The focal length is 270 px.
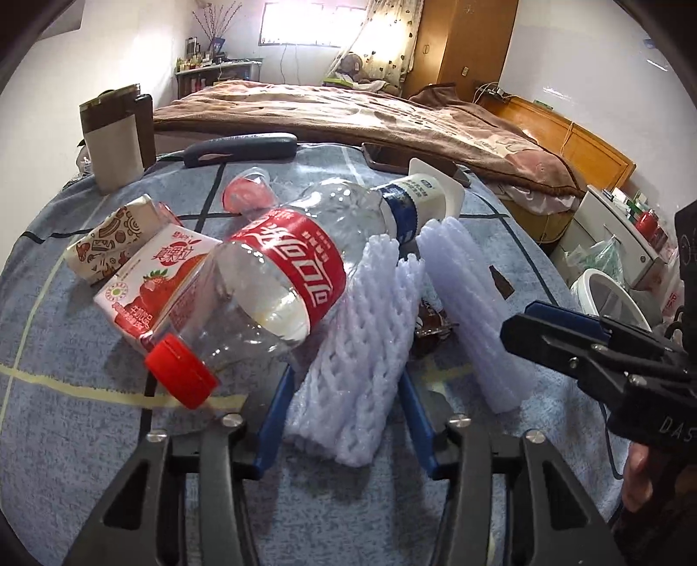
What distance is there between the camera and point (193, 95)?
2.661ft

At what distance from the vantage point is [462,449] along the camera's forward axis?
0.199 ft

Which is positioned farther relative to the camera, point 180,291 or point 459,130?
point 459,130

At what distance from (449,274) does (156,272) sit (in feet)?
0.516

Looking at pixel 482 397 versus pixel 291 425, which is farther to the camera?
pixel 482 397

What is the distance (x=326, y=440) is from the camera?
0.090 meters

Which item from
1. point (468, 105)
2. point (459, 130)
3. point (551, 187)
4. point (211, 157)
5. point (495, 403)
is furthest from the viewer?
point (468, 105)

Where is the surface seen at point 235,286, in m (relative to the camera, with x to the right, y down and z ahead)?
(-0.042, -0.006, 0.096)

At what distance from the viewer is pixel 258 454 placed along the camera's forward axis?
0.212ft

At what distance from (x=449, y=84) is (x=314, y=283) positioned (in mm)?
2300

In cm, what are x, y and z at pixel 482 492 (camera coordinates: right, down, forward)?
(3.3, 4.5, 4.5)

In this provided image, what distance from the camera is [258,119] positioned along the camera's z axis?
0.516 meters

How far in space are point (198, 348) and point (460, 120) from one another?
180.9 centimetres

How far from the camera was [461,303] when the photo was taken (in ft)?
0.443

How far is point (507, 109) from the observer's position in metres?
1.304

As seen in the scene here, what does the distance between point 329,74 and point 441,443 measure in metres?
2.757

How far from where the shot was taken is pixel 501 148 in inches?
36.69

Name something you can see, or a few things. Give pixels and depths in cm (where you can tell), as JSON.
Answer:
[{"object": "carton", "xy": [144, 288], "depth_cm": 10.9}, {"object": "tablecloth", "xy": [65, 436]}, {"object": "clear bottle", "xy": [279, 283]}]
